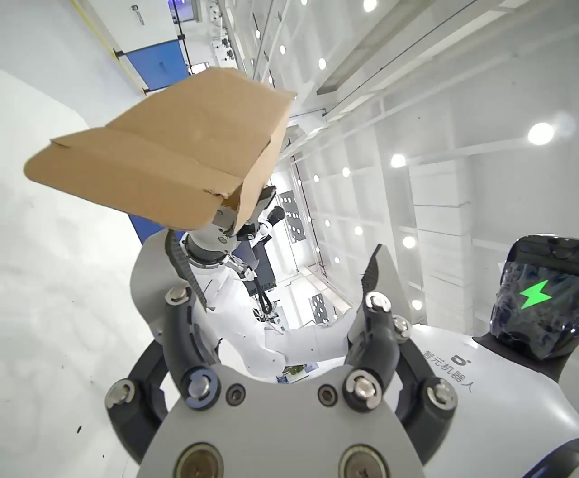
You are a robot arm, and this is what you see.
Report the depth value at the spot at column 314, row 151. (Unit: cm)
852.7 cm

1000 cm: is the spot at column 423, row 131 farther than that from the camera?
No

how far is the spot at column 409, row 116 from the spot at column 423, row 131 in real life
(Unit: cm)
59.2 cm

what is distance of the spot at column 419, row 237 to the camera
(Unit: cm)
578.5 cm

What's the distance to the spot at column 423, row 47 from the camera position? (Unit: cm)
407.2 cm

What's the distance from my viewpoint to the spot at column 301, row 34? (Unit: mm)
5580 mm

